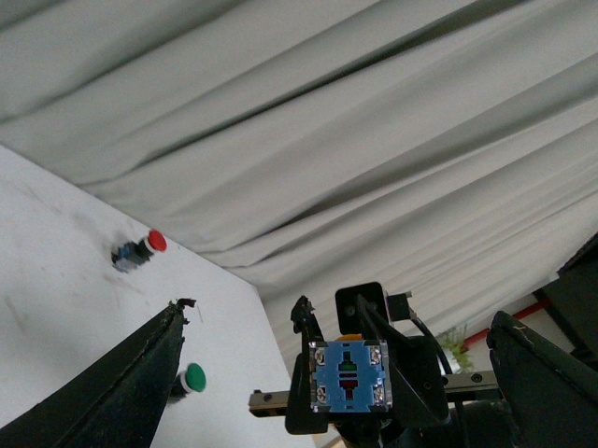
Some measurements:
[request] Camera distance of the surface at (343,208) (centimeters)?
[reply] 82.5 cm
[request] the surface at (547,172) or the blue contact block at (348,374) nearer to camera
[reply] The blue contact block at (348,374)
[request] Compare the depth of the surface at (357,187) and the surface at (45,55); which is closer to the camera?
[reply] The surface at (45,55)
